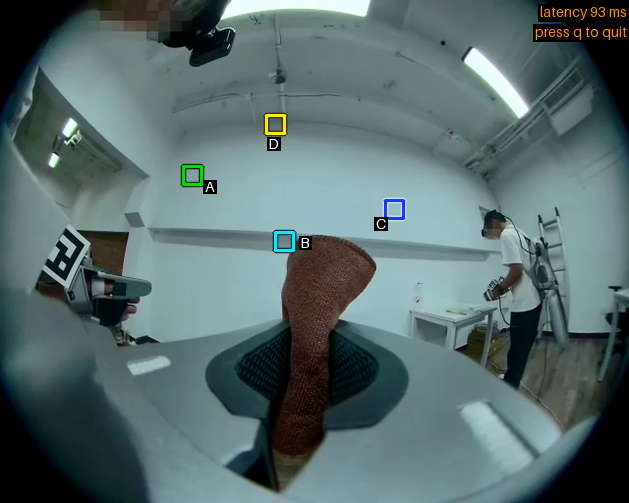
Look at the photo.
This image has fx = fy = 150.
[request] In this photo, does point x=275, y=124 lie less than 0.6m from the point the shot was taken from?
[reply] No.
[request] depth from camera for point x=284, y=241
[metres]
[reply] It's about 1.39m away.
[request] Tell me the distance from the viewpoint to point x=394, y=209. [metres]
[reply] It's 1.40m away.
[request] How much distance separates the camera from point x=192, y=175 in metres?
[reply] 1.35m, roughly.
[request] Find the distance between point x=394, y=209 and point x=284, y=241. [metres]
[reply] They're about 1.17m apart.
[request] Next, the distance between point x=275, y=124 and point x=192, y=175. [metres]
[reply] Just about 1.22m.
